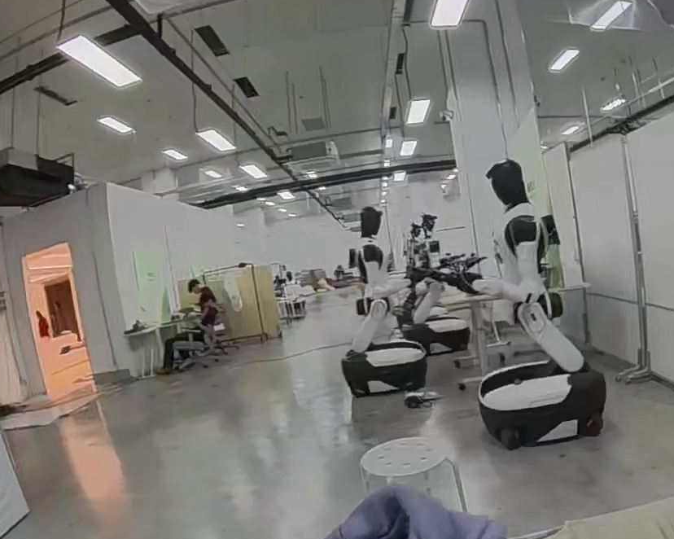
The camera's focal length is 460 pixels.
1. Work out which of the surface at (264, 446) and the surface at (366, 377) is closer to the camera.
surface at (264, 446)
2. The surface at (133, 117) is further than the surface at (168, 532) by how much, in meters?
6.32
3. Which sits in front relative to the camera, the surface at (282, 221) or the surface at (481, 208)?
surface at (481, 208)
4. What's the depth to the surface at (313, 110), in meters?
8.77
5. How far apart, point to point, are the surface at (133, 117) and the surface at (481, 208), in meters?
6.78
